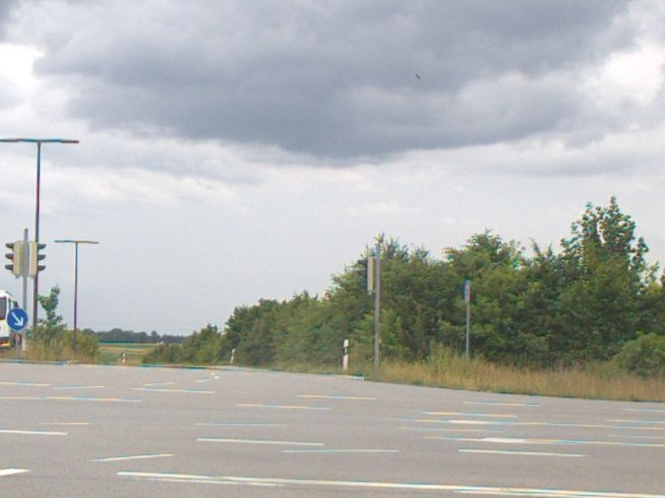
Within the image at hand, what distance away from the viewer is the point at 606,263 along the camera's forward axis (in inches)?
1851

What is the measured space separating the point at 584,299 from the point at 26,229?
16.7 metres

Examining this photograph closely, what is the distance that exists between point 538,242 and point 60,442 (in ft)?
115

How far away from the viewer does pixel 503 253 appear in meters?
51.6

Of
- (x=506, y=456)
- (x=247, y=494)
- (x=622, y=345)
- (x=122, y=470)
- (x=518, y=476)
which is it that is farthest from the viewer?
(x=622, y=345)

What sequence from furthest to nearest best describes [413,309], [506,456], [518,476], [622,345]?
[413,309]
[622,345]
[506,456]
[518,476]

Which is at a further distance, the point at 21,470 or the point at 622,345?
the point at 622,345

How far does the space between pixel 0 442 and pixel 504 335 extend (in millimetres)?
33165

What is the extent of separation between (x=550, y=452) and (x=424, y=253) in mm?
33526

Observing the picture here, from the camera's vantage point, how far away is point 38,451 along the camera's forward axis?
1556 cm

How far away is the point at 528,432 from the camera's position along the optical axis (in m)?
20.8

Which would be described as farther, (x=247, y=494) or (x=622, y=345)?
(x=622, y=345)

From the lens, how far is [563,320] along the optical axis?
47.3 metres

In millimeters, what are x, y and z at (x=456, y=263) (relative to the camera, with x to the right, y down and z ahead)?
(4005, 462, 50927)

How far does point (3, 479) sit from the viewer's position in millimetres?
12909

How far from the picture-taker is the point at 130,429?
18767mm

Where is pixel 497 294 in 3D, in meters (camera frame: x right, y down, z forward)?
(5.17, 1.38, 49.64)

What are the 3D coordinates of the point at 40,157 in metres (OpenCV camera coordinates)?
(-9.30, -2.79, 48.36)

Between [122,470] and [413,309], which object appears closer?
[122,470]

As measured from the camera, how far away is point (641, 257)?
160ft

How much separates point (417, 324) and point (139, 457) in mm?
33274

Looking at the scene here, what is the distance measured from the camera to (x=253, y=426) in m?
19.9

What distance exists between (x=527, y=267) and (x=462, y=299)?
92.0 inches
